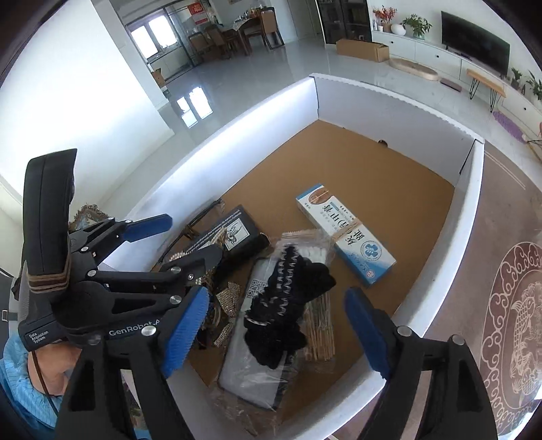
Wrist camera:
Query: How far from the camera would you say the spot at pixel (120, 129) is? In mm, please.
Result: 1241 millimetres
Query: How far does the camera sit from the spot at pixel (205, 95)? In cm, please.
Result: 203.5 centimetres
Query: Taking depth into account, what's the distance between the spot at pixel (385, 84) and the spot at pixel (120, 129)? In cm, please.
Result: 235.1 centimetres
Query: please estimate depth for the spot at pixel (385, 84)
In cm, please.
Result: 132.0 centimetres
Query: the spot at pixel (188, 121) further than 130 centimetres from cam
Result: yep
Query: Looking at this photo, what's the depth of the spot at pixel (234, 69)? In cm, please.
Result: 238.8 centimetres
